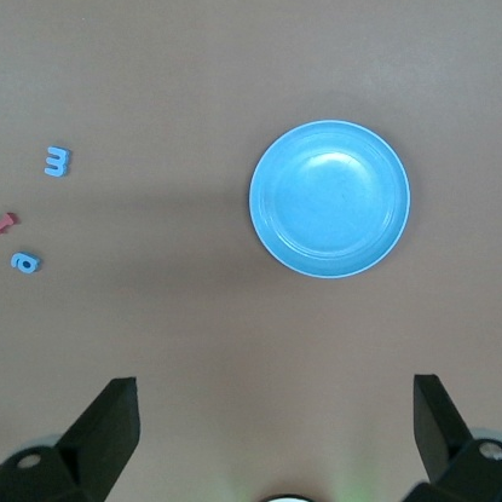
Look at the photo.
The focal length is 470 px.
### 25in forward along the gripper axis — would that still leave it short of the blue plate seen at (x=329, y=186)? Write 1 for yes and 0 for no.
0

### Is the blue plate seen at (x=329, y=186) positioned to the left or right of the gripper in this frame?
Right, I think.

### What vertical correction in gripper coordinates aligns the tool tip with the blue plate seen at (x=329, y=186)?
It's 1.7in up.

